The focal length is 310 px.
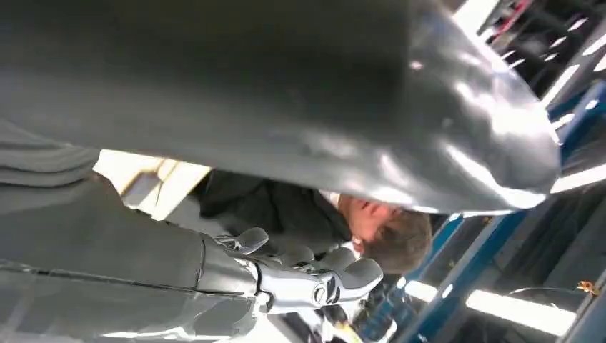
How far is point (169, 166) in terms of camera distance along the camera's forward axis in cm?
56.2

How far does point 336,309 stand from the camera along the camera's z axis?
1954 millimetres

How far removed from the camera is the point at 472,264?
146.51 inches
